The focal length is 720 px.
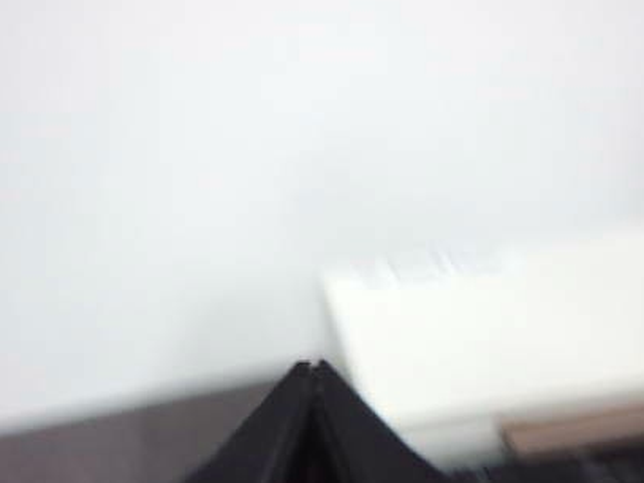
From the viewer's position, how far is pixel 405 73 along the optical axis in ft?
2.419

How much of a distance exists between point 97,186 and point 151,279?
0.381ft

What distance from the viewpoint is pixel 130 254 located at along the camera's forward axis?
749mm

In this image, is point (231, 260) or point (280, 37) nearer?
point (280, 37)

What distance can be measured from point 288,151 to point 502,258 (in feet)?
0.822

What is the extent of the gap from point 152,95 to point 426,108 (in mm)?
281

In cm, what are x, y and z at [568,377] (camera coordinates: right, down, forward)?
(16.0, 8.9, 47.1)

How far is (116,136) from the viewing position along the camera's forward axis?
2.300 ft

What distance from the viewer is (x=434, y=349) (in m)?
0.510

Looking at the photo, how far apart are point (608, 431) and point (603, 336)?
79 mm

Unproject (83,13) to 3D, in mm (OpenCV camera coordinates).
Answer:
(-218, -208, 655)

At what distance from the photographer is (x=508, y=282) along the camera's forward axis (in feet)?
1.912

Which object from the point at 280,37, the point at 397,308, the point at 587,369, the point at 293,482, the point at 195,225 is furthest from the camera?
the point at 195,225

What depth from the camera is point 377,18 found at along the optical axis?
0.709 m

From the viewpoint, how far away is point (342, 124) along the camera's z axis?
0.745 m

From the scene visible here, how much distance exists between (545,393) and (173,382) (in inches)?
18.81

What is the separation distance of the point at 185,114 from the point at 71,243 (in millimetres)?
177

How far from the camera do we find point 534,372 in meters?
0.478

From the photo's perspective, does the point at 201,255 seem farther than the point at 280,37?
Yes

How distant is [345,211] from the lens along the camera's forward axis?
2.572 ft

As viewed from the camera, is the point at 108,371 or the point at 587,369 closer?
the point at 587,369

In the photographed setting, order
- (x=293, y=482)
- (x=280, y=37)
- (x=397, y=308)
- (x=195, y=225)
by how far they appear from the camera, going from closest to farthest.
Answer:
(x=293, y=482) < (x=397, y=308) < (x=280, y=37) < (x=195, y=225)

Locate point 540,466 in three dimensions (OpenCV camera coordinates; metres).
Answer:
(0.149, 0.154, 0.496)
